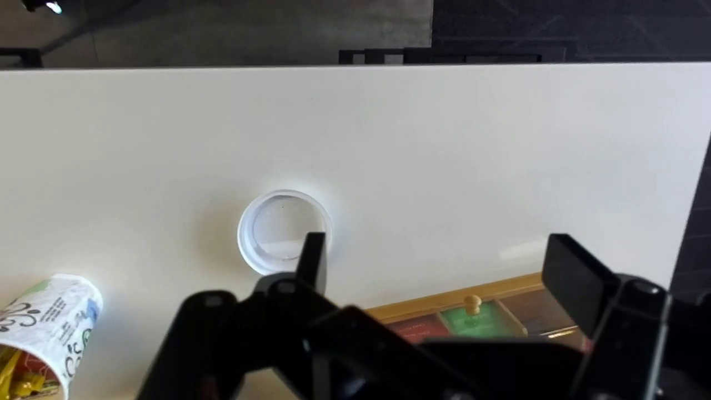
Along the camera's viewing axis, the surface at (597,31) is 1339 millimeters out.
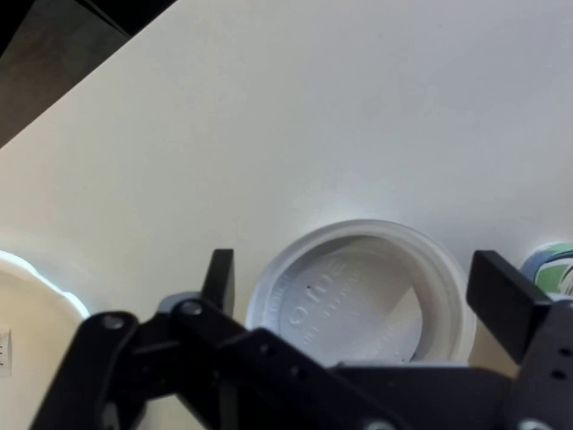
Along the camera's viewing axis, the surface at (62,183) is 297 millimeters out.
